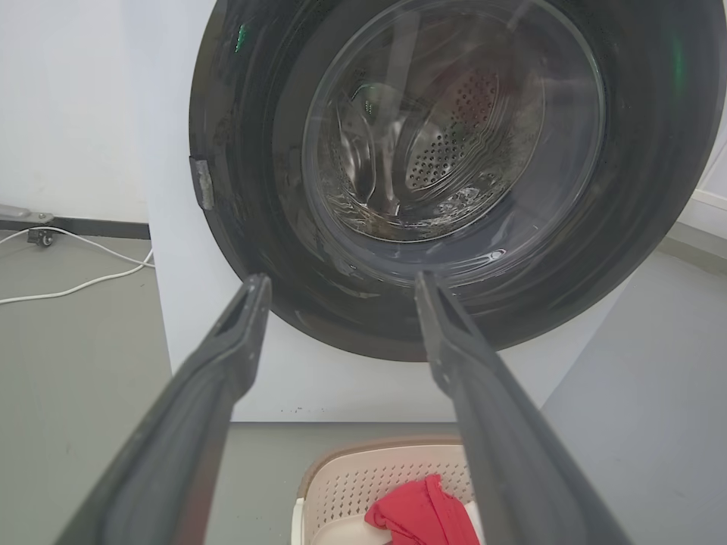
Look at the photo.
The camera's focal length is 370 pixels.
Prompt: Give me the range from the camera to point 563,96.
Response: 372 mm

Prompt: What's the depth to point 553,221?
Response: 440 mm

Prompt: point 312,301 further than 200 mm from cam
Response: yes

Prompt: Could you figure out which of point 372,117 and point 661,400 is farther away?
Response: point 661,400

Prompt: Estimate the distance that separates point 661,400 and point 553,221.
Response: 677 mm

